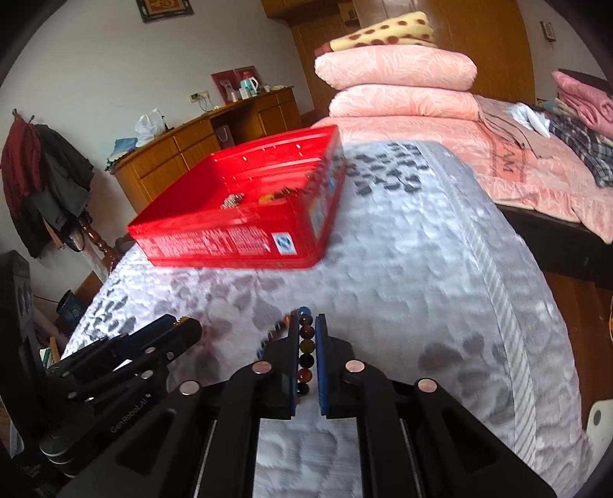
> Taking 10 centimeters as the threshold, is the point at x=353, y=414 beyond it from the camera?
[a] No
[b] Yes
a
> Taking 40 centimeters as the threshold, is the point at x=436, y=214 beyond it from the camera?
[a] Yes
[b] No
b
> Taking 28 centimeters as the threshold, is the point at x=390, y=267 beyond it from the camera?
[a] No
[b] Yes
a
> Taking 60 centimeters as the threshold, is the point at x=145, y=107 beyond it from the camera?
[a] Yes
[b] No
a
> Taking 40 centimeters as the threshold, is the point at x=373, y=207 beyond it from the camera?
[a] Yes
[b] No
b
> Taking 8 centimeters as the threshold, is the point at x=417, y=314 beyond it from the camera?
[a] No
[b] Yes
b
